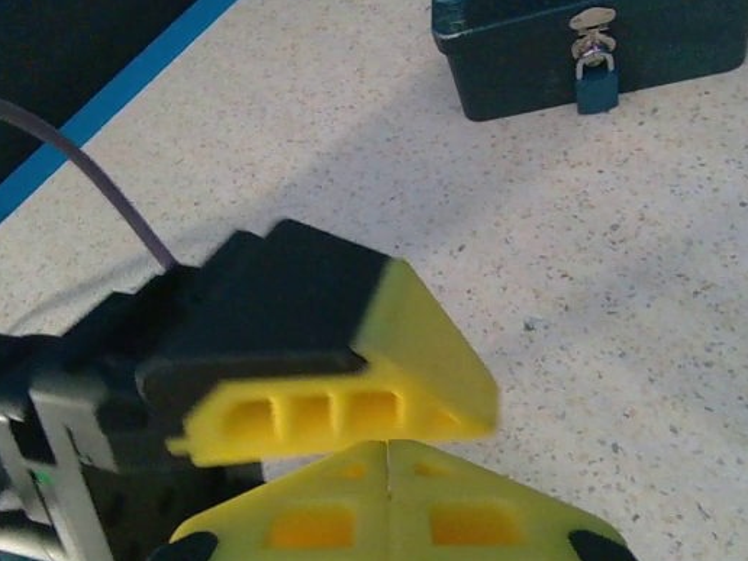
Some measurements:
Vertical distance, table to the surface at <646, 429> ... 0 cm.
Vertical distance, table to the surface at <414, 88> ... 0 cm.
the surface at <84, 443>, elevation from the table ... 20 cm.
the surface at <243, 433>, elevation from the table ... 19 cm.
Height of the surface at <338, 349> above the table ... 20 cm.
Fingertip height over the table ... 19 cm.
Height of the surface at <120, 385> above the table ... 21 cm.
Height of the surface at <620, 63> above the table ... 3 cm.
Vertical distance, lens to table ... 28 cm.
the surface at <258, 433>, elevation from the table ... 19 cm.
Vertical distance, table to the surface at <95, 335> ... 21 cm.
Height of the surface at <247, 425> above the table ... 19 cm.
